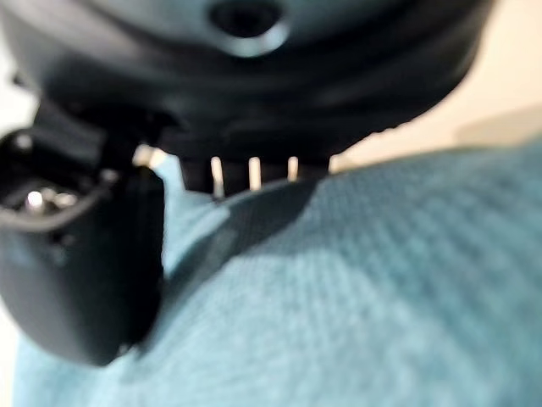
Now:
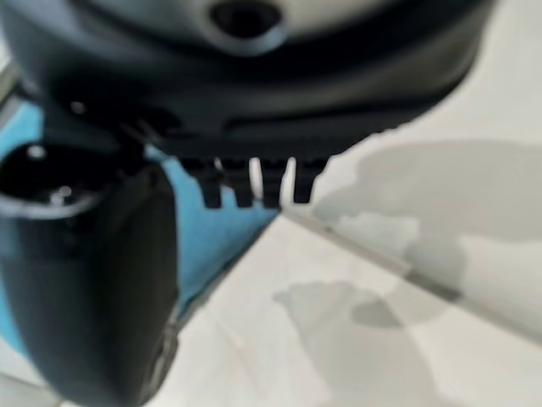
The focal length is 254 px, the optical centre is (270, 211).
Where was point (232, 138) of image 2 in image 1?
on the gripper
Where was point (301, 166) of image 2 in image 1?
on the gripper
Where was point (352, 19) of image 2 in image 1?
on the gripper
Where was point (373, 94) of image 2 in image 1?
on the gripper
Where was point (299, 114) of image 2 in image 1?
on the gripper
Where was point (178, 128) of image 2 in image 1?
on the gripper
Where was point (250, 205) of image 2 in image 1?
moved
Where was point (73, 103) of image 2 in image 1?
on the gripper
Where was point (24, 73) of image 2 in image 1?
on the gripper
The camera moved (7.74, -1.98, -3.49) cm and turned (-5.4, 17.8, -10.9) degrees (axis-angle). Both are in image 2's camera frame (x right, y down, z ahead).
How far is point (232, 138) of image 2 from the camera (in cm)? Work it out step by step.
In image 1: it moves with the camera, so can't triangulate
Estimated depth ≈ 6.8 cm
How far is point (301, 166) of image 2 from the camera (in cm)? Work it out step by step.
In image 1: it moves with the camera, so can't triangulate
Estimated depth ≈ 10.0 cm
